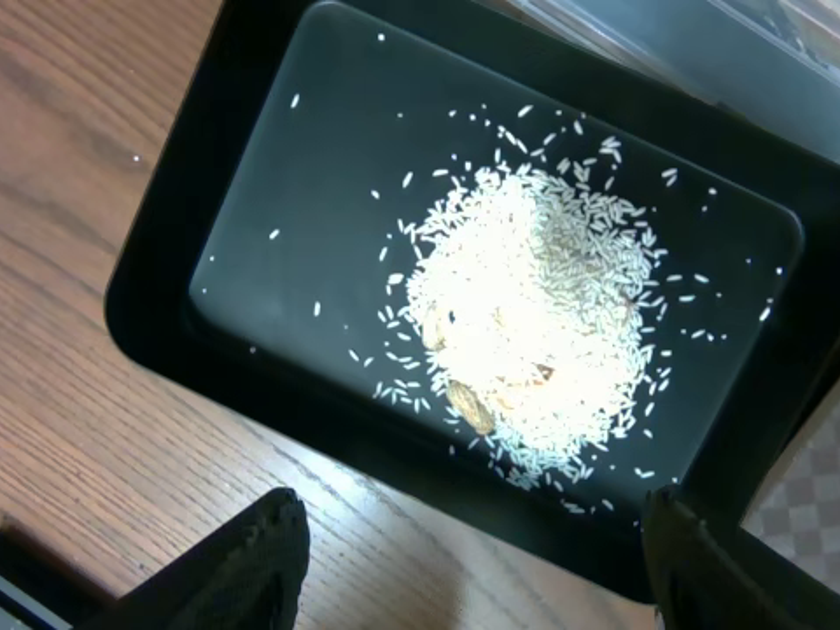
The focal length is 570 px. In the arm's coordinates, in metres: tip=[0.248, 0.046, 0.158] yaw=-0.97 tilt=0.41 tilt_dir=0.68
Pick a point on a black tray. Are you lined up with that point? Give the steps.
Black tray: pixel (273, 165)
Where the gripper would land: (480, 371)
Offset right in the image ≈ -0.096 m
Offset up in the image ≈ 0.094 m
Image right, in the arm's axes = (cos(yaw), sin(yaw)) = (cos(-0.97), sin(-0.97)) = (0.565, -0.825)
Image up, in the arm's axes = (-sin(yaw), cos(yaw)) = (0.825, 0.565)
Move = offset right × image right + offset up × image up = -0.096 × (0.565, -0.825) + 0.094 × (0.825, 0.565) = (0.023, 0.132) m
Goal = tip + move = (0.248, 0.046) + (0.023, 0.132) = (0.271, 0.178) m
Length of the move = √(0.023² + 0.132²) = 0.134 m
Lined up (within 0.02 m)? 0.134 ≥ 0.02, so no
